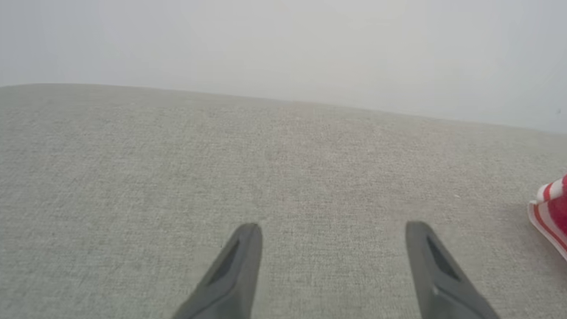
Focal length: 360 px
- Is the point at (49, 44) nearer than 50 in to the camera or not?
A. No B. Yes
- B
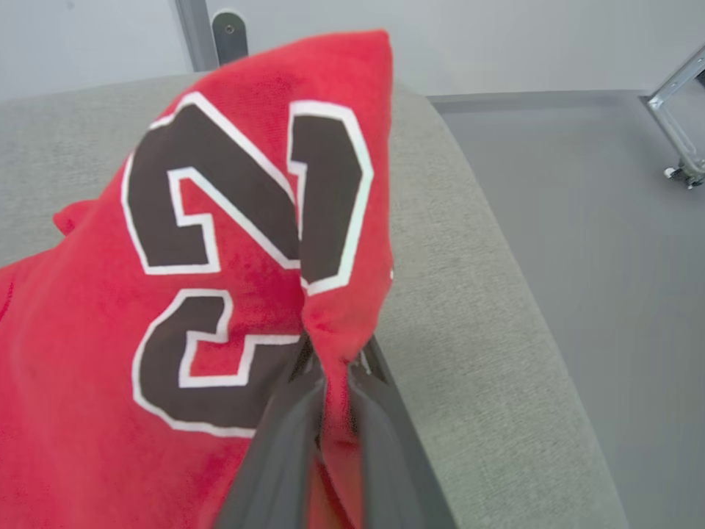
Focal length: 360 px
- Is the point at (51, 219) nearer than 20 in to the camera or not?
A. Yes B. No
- A
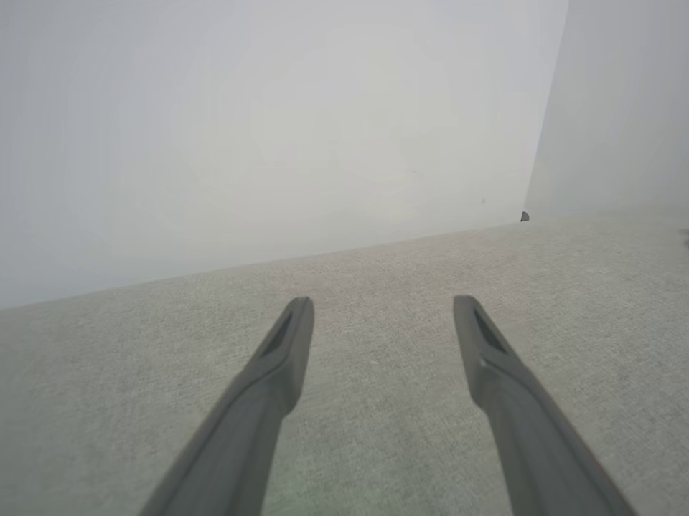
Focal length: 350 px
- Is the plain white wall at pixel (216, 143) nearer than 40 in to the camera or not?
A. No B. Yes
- B
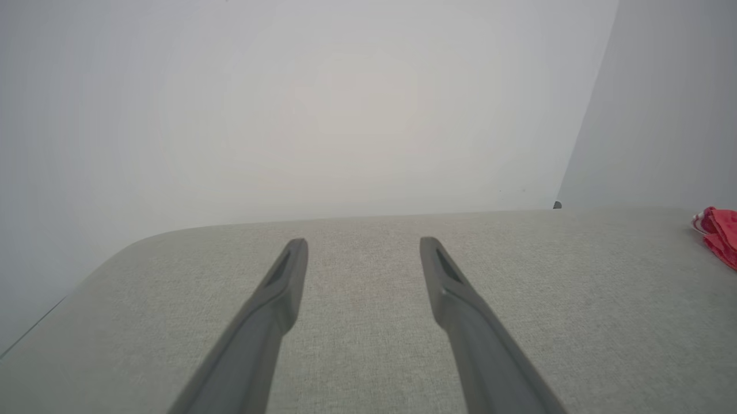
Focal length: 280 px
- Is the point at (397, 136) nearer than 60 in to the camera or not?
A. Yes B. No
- A
